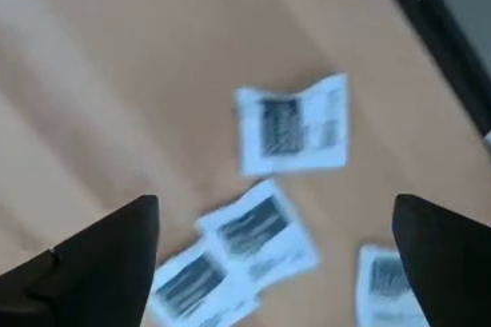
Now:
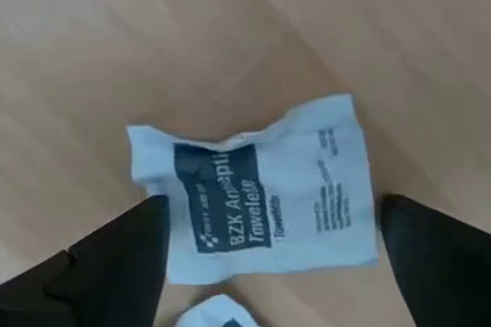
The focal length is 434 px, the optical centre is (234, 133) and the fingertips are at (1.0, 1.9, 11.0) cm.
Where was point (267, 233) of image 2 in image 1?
[298, 146]
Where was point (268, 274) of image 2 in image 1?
[295, 170]
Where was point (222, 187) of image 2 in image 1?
[279, 121]
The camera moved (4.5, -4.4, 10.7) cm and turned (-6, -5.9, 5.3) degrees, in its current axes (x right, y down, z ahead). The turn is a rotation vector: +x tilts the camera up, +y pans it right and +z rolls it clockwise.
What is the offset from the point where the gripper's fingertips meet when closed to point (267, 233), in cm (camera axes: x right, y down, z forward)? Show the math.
In image 1: (298, 146)
Lens distortion: small
Corrected for the turn = (298, 146) rotated by (6, 5.9, -5.3) degrees = (344, 92)
Parallax in y = 92 − 233 = -141 px
Pixels from centre = 92 − 133 = -41 px
Depth = (focal length × move down − pixels from centre × move ahead) / parallax = (434 × (-4.4) − (-41) × 10.7) / (-141) = (-1909.6 − (-438.7)) / (-141) = -1470.9 / (-141) = 10.4 cm
Right of the camera = (x − centre x) × depth / focal length = (267 − 234) × 10.4 / 434 = 0.8 cm
Down from the camera = (y − centre y) × depth / focal length = (233 − 133) × 10.4 / 434 = 2.4 cm
From the fingertips = (right, down, depth) − fingertips = (0.8, 2.4, 10.4) − (1.0, 1.9, 11.0) = (-0.2, 0.5, -0.6) cm
Between the fingers? yes
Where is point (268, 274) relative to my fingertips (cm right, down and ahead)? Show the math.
In image 1: (295, 170)
Lens distortion: small
Corrected for the turn = (295, 170) rotated by (6, 5.9, -5.3) degrees = (342, 117)
Parallax in y = 117 − 274 = -157 px
Pixels from centre = 117 − 133 = -16 px
Depth = (focal length × move down − pixels from centre × move ahead) / parallax = (434 × (-4.4) − (-16) × 10.7) / (-157) = (-1909.6 − (-171.2)) / (-157) = -1738.4 / (-157) = 11.1 cm
Right of the camera = (x − centre x) × depth / focal length = (268 − 234) × 11.1 / 434 = 0.9 cm
Down from the camera = (y − centre y) × depth / focal length = (274 − 133) × 11.1 / 434 = 3.6 cm
From the fingertips = (right, down, depth) − fingertips = (0.9, 3.6, 11.1) − (1.0, 1.9, 11.0) = (-0.1, 1.7, 0.1) cm
Between the fingers? maybe
